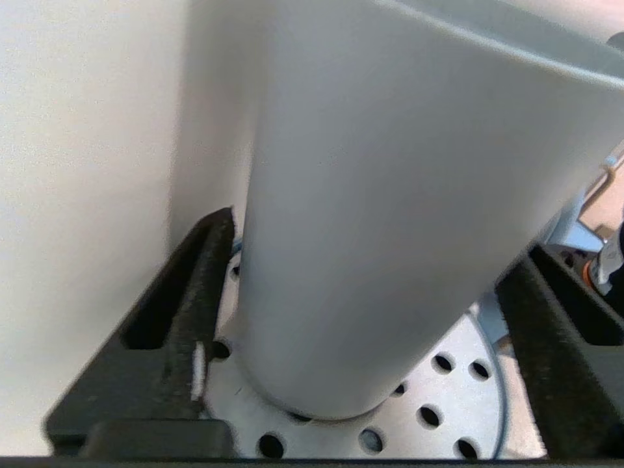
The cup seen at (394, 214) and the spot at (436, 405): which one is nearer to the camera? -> the cup seen at (394, 214)
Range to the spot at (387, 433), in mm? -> 135 mm
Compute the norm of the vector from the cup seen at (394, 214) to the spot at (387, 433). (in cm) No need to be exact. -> 9 cm
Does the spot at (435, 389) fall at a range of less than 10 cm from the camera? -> no
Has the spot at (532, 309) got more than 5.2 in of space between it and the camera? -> no
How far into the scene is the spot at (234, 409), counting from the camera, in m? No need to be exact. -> 0.14 m
